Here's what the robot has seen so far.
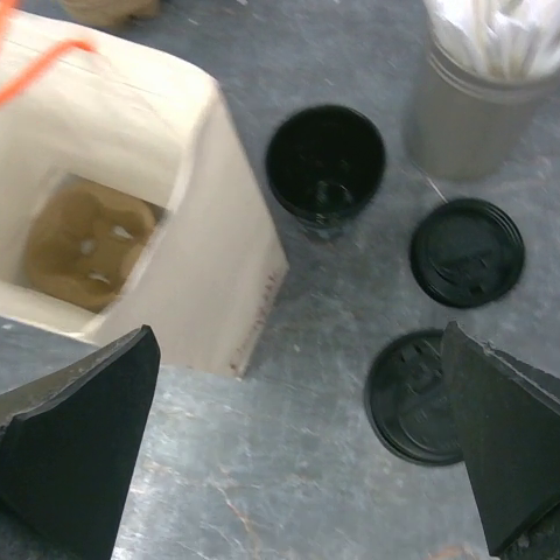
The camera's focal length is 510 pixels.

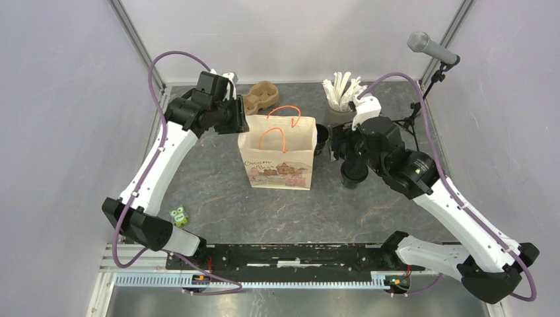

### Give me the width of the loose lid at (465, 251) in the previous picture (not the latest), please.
Around 96 mm across.

